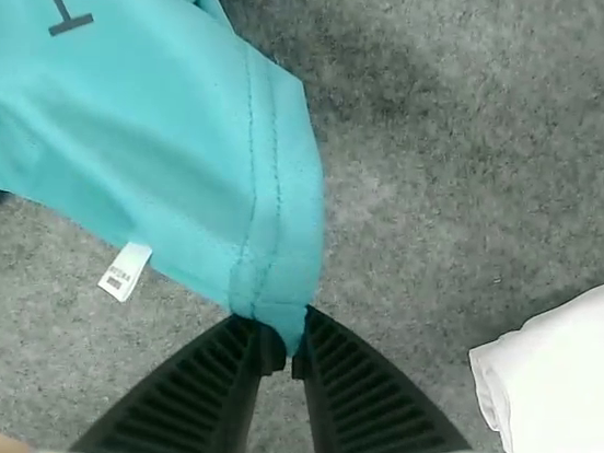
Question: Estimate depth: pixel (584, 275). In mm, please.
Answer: 266 mm

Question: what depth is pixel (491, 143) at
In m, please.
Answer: 0.248 m

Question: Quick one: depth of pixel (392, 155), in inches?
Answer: 9.7 in

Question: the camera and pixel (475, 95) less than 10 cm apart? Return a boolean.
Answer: False

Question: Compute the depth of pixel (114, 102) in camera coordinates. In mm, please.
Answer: 144 mm

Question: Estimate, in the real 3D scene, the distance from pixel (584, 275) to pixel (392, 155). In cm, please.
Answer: 12.8 cm

